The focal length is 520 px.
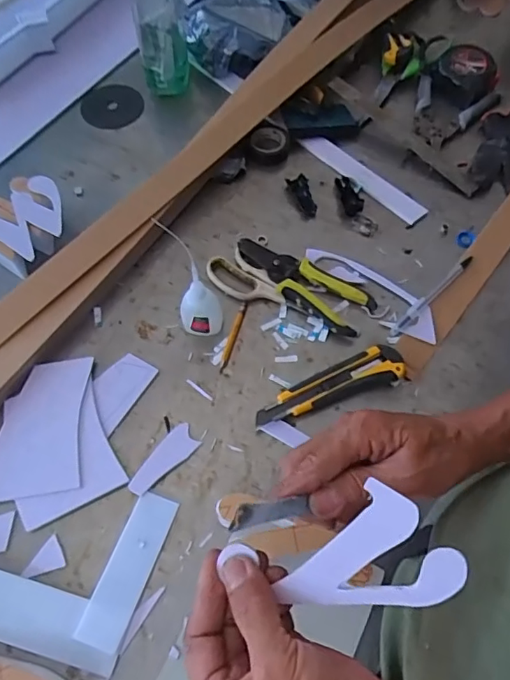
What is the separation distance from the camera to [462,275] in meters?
0.619

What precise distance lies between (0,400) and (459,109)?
2.309ft

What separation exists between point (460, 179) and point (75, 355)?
53.5 centimetres

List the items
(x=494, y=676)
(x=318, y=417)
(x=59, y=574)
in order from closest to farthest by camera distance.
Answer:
(x=494, y=676) → (x=59, y=574) → (x=318, y=417)

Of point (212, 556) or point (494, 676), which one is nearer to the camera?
point (494, 676)

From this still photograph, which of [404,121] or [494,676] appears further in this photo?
[404,121]

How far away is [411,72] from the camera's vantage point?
30.36 inches

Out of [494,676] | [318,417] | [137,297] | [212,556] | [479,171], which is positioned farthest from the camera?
[479,171]

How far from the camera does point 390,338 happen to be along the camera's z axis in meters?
0.585

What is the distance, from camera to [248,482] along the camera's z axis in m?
0.512

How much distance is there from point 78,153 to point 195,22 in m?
0.270

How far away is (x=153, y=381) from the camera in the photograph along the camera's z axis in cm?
56.4

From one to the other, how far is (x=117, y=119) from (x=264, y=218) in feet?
0.880

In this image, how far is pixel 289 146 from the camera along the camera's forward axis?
712mm

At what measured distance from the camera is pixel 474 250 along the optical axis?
2.084ft

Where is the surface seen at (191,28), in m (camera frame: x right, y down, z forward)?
(-0.092, -0.455, 0.766)

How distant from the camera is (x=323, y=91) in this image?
2.406 ft

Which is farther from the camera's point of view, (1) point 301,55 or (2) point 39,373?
(1) point 301,55

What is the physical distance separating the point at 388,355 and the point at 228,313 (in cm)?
18.6

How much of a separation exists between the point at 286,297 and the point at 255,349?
2.81 inches

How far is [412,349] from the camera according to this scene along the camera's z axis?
1.897 feet

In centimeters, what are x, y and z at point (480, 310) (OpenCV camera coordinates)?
(26.0, -3.4, 60.5)

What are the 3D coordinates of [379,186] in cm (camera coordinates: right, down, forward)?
(16.3, -20.1, 68.5)
